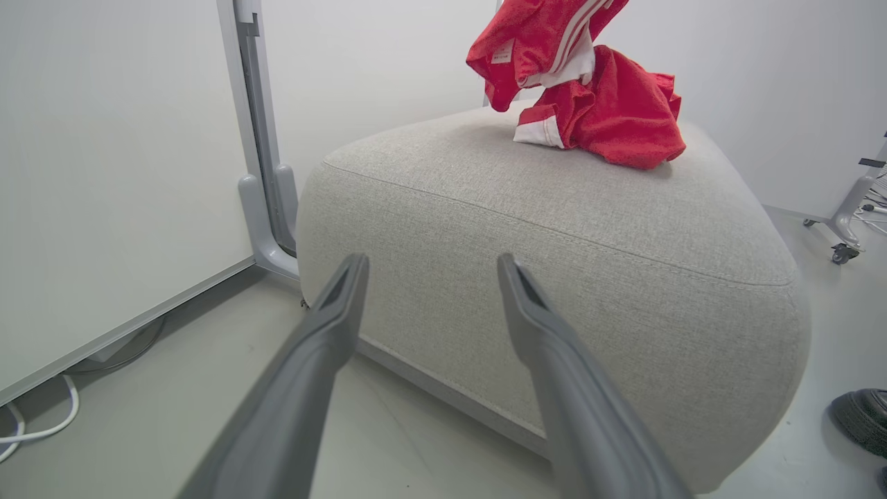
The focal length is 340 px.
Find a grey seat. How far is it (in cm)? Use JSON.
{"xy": [555, 228], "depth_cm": 29.4}
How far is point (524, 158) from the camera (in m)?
0.376
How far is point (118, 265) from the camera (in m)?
0.467
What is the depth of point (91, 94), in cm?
38.9
